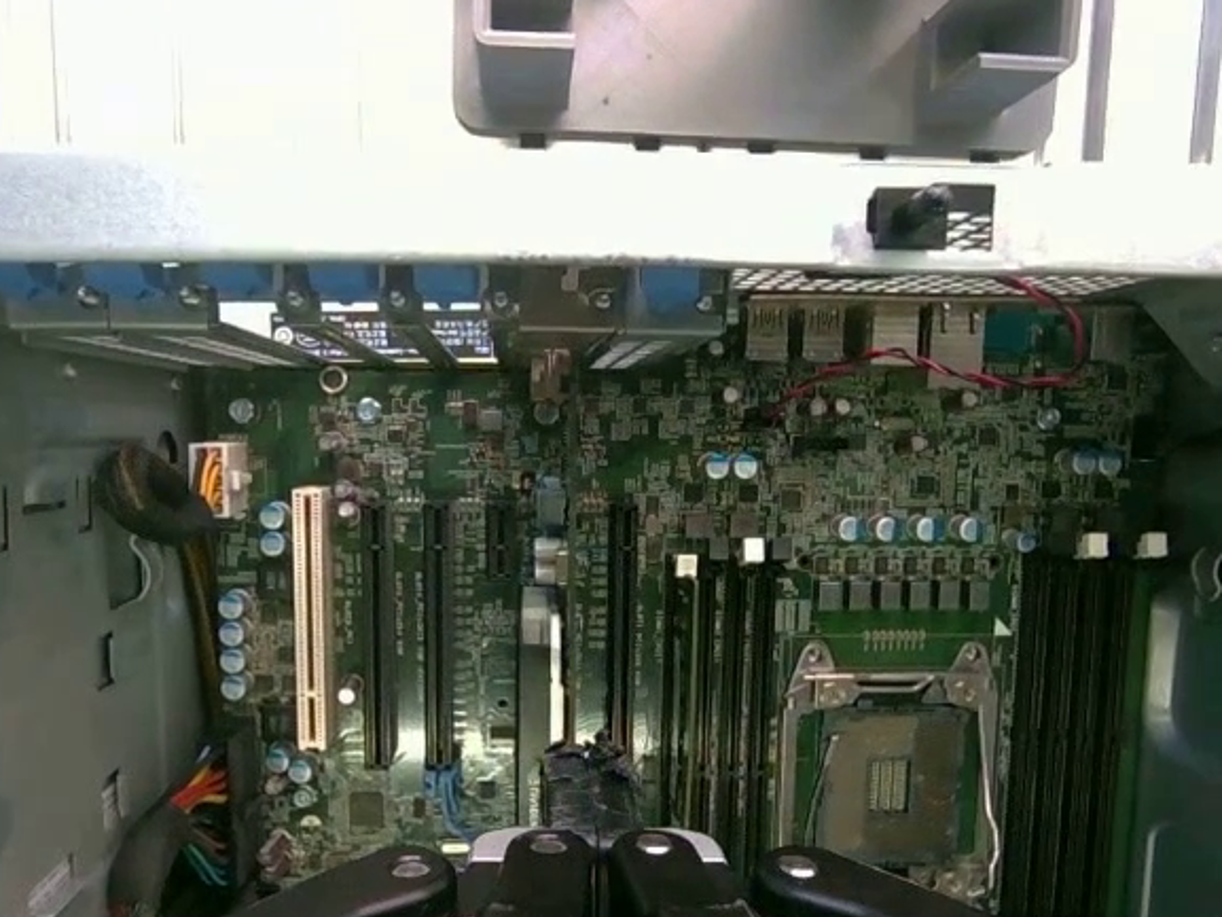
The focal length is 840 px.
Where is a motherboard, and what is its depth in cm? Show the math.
Position in the image: (721, 570)
Edge pixels: (221, 591), (1028, 605)
Size in the image = √((1028 - 221)² + (605 - 591)²) = 807 px
True size ≈ 27.6 cm
Depth = focal length · true size / size in the image = 840 · 27.6 / 807 = 28.7 cm
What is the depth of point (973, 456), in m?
0.282
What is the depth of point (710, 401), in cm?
27.7
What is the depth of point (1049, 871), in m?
0.295
